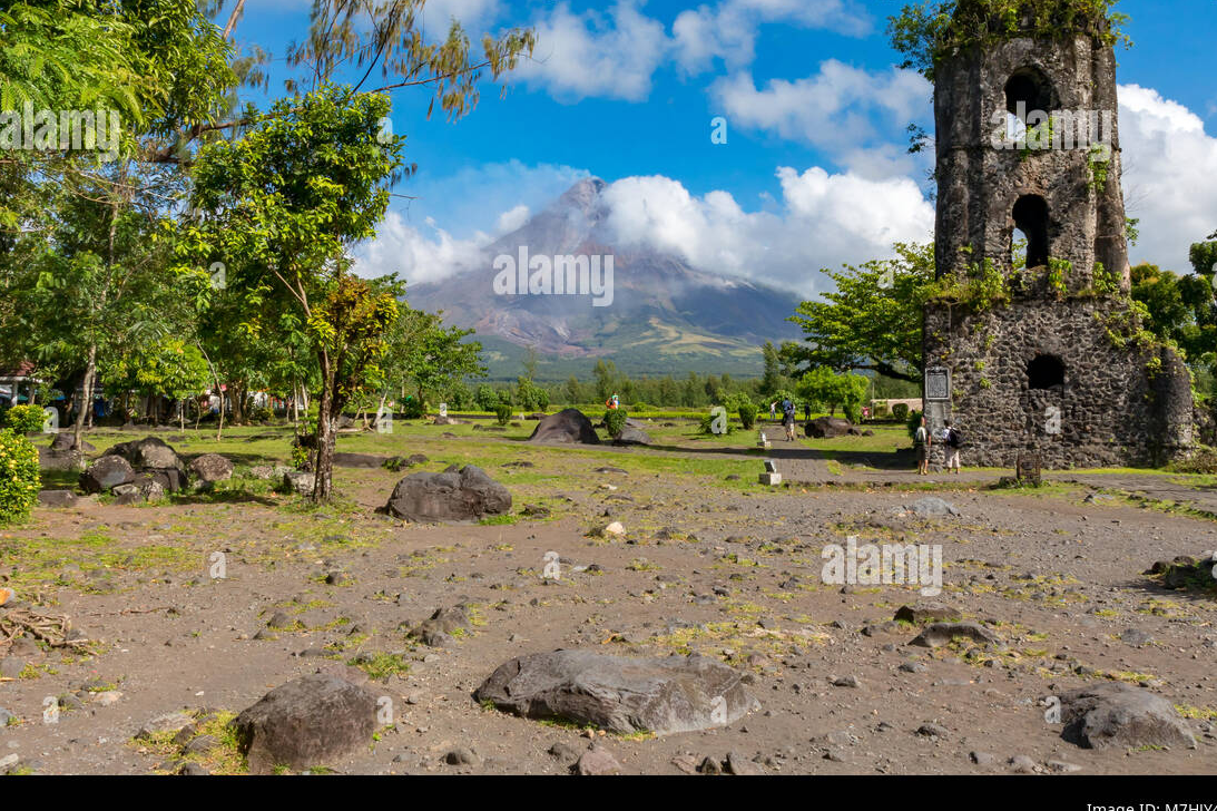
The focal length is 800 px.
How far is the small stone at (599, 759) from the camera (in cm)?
507.8
